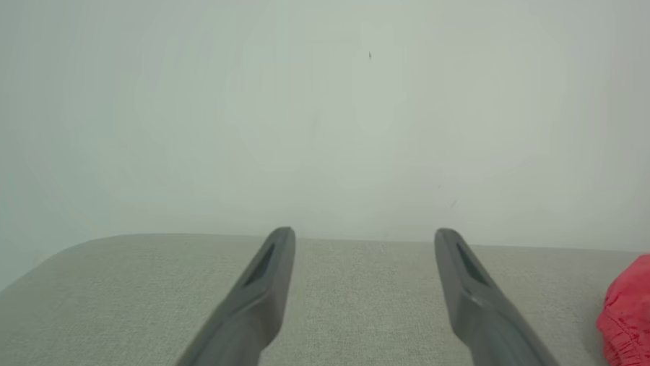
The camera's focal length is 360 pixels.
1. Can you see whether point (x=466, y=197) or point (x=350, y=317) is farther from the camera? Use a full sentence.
In terms of distance to the camera, between point (x=466, y=197) and point (x=350, y=317) the larger belongs to point (x=466, y=197).
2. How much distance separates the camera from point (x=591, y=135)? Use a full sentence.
Measured from the camera, point (x=591, y=135) is 60.8 centimetres away.
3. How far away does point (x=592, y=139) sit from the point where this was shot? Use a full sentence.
In this image, the depth of point (x=592, y=139) is roughly 61.0 centimetres.
